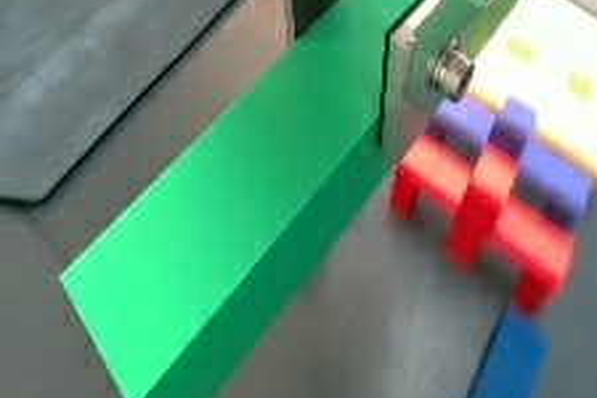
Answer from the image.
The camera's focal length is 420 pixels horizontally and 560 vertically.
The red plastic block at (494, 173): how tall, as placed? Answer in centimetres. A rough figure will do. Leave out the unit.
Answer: 10
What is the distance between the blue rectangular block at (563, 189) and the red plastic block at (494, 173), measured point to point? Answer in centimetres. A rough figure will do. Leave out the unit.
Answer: 8
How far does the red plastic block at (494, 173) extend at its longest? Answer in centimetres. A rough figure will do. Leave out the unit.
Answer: 10
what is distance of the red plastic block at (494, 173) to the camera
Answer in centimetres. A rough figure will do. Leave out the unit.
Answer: 33
